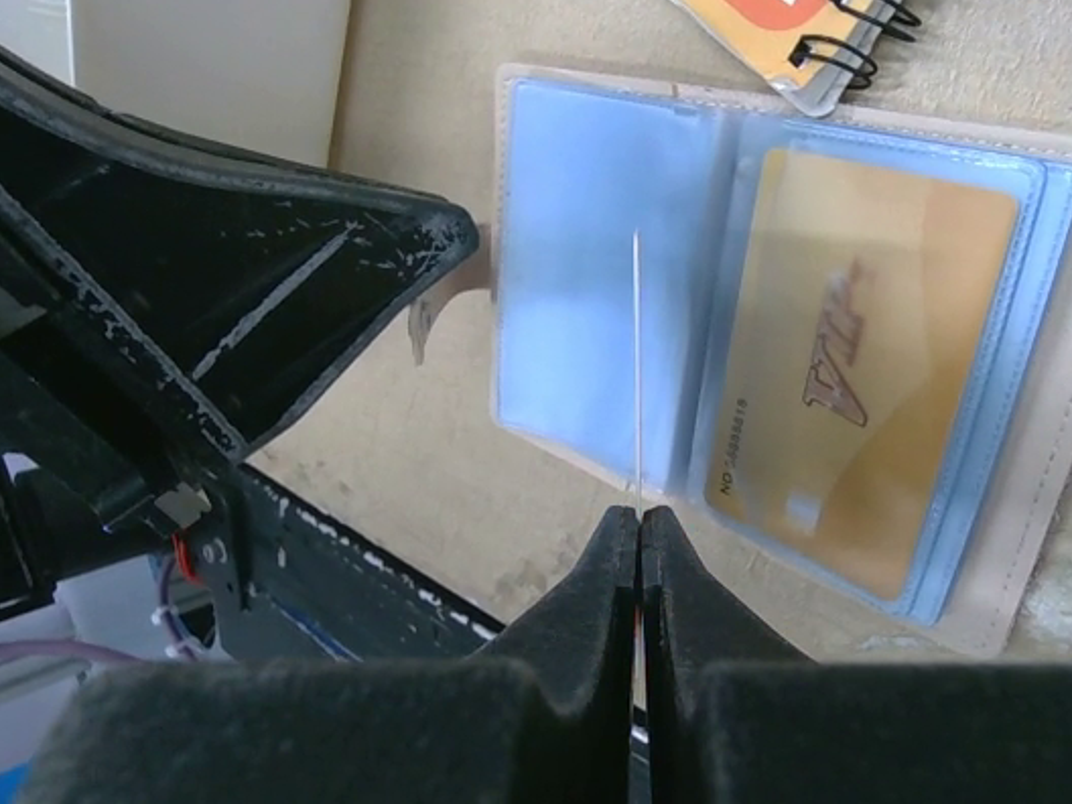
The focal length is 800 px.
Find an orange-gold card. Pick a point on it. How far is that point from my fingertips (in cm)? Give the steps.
Where the fingertips would meet: at (641, 522), depth ≈ 15.0 cm
Orange-gold card: at (869, 279), depth ≈ 16.1 cm
Ahead = object depth - fingertip depth = 16.1 - 15.0 = 1.1 cm
Right of the fingertips ≈ 4.6 cm
Down from the fingertips ≈ -4.8 cm
Total distance = sqrt(ahead^2 + right^2 + down^2) = sqrt(1.1^2 + 4.6^2 + (-4.8)^2) = 6.7 cm
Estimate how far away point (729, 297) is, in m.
0.18
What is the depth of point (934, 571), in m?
0.17
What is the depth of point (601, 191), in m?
0.19
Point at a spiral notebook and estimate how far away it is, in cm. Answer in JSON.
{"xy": [802, 9], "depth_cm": 15.1}
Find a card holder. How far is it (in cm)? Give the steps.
Pixel: (604, 163)
Edges: (721, 519), (797, 120)
Size in pixels = sqrt((797 - 721)^2 + (519 - 120)^2) = 406 px
Physical size ≈ 9.4 cm
Distance from the camera = focal length * physical size / size in pixels = 800 * 9.4 / 406 = 18.5 cm
